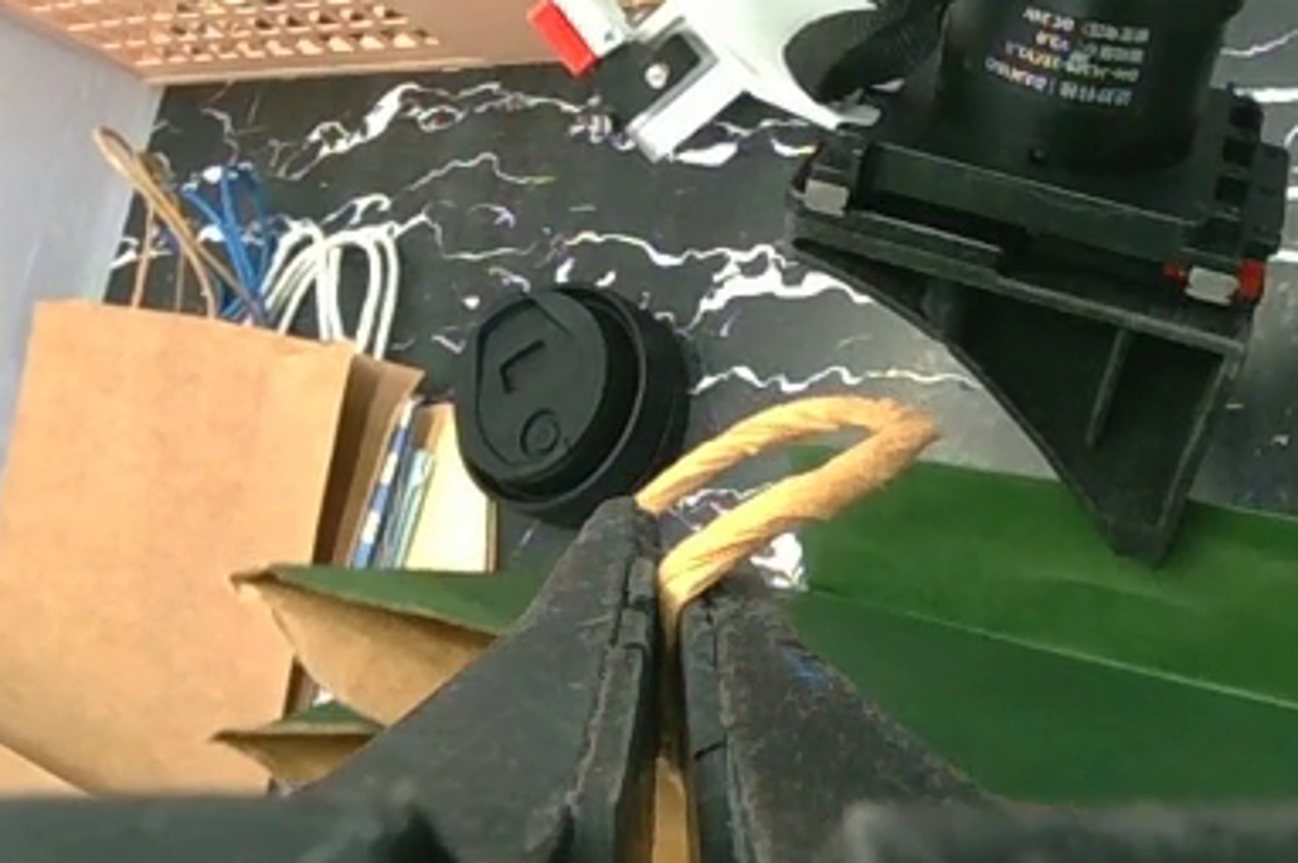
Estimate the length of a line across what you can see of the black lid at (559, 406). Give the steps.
True size: about 8.4 cm
Opposite edges: (460, 406), (684, 406)
Size in pixels = 684 - 460 = 224 px
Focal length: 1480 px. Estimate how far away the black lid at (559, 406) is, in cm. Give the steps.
Depth = focal length * true size / size in pixels = 1480 * 8.4 / 224 = 55.5 cm
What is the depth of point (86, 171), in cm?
76.8
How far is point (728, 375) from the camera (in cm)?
53.8
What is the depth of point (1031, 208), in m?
0.30
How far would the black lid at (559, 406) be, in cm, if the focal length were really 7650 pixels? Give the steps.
Depth = focal length * true size / size in pixels = 7650 * 8.4 / 224 = 286.9 cm
